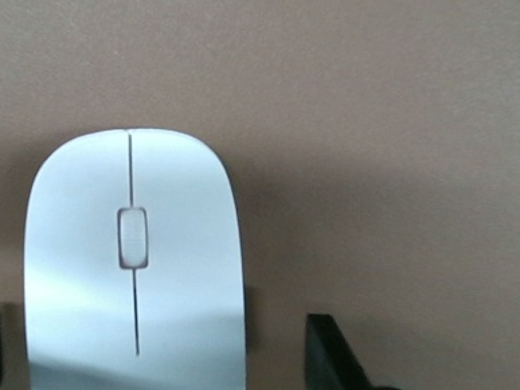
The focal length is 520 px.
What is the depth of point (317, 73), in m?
0.153
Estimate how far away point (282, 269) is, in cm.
15.9
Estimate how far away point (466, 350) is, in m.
0.166
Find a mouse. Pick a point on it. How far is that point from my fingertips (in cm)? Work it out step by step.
Where the fingertips would meet: pixel (154, 326), depth ≈ 16.4 cm
Mouse: pixel (136, 305), depth ≈ 13.8 cm
Forward = object depth − fingertip depth = 13.8 − 16.4 = -2.6 cm
Right of the fingertips ≈ -0.3 cm
Down from the fingertips ≈ -1.6 cm
Total distance = √(forward² + right² + down²) = √((-2.6)² + (-0.3)² + (-1.6)²) = 3.1 cm
